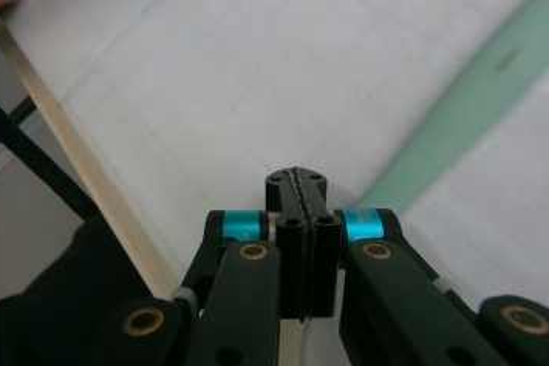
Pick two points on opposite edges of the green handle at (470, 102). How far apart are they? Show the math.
Physical span ≈ 1.8 cm
Edges: (450, 85), (493, 123)
Span in the image = √((493 - 450)² + (123 - 85)²) = 57 px
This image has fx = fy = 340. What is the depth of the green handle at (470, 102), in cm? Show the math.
Depth = focal length · physical span / span in the image = 340 · 1.8 / 57 = 10.7 cm
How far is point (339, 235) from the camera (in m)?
0.073
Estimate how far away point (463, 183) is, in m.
0.098
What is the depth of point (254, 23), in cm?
14.4
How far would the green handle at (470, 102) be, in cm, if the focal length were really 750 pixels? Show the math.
Depth = focal length · physical span / span in the image = 750 · 1.8 / 57 = 23.7 cm
